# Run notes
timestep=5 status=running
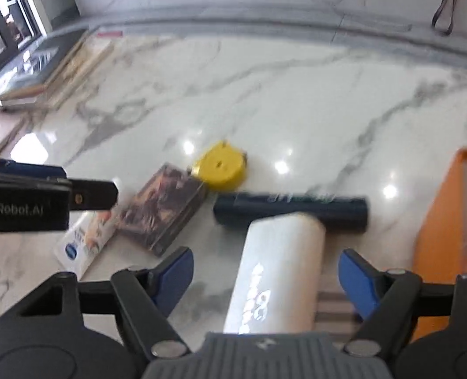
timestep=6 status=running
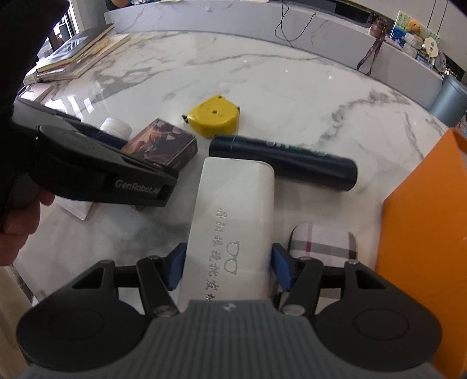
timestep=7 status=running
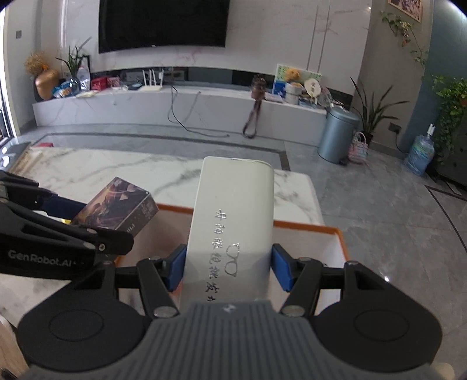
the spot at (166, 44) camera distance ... 1.397 m
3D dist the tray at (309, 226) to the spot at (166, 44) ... 1.788 m
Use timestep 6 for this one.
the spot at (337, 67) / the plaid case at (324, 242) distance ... 0.370 m
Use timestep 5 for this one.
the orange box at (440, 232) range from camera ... 0.183 m
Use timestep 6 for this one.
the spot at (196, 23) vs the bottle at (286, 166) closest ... The bottle at (286, 166)
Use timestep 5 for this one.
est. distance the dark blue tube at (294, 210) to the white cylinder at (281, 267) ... 0.058 m
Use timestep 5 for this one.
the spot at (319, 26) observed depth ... 1.333 m
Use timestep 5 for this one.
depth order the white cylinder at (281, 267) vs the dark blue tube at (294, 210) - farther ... The dark blue tube
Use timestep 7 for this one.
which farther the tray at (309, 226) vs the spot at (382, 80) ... The spot at (382, 80)
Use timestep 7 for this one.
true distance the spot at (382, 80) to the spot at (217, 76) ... 1.503 m
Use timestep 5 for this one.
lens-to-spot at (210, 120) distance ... 0.407 m
